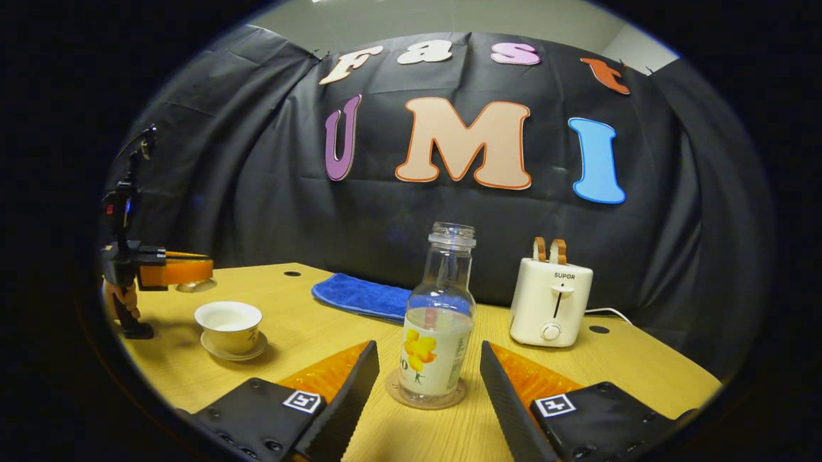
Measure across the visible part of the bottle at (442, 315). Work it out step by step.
Actual size ≈ 5.3 cm
Edges: (406, 310), (471, 320)
Size in pixels = sqrt((471 - 406)^2 + (320 - 310)^2) = 66 px
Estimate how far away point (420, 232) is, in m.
0.622
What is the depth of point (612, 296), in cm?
48.1
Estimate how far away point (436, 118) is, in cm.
57.3
